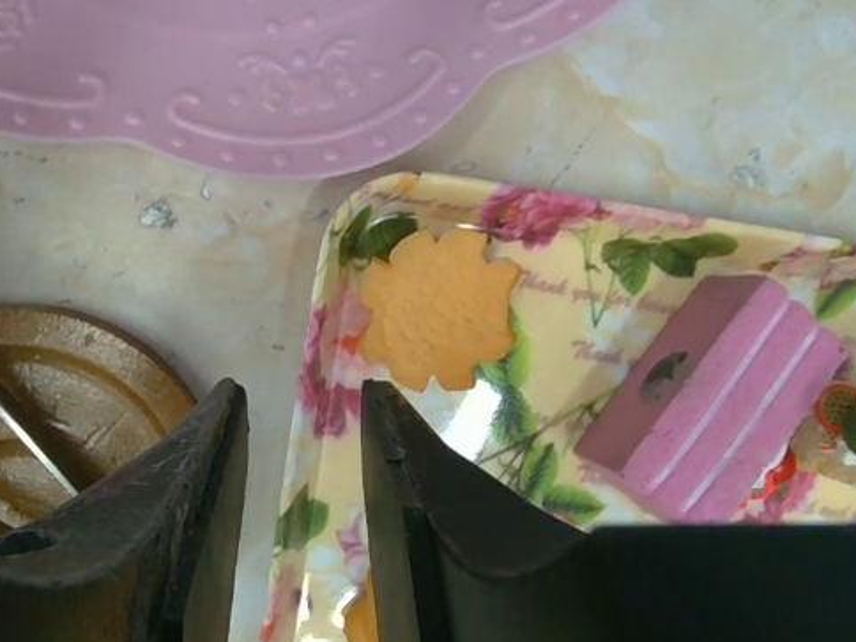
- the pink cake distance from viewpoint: 7.7 inches
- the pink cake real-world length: 2.6 inches
